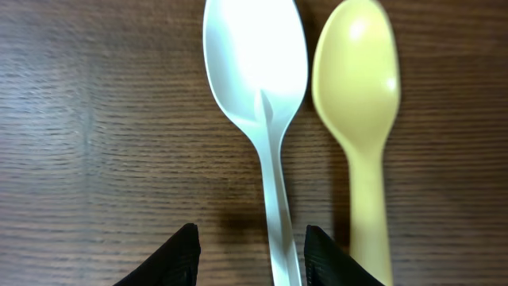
Question: Trading the positions of the white plastic utensil at (255, 48) and the yellow handle at (369, 229), which of them, the white plastic utensil at (255, 48) or the yellow handle at (369, 229), moves to the right?
Answer: the white plastic utensil

Question: In a horizontally flipped copy of this image, which side of the yellow handle at (369, 229) would the white plastic utensil at (255, 48) be on, left or right?
Answer: right

Question: When a scanner sweeps this picture from top to bottom, does it reach the yellow handle at (369, 229) earlier than the white plastic utensil at (255, 48)?
Answer: no

